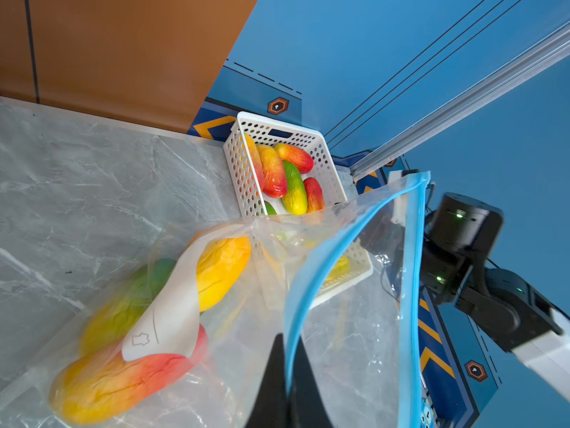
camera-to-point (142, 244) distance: 13 in
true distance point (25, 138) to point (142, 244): 7 in
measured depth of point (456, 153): 25 in
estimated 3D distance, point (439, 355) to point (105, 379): 31 in
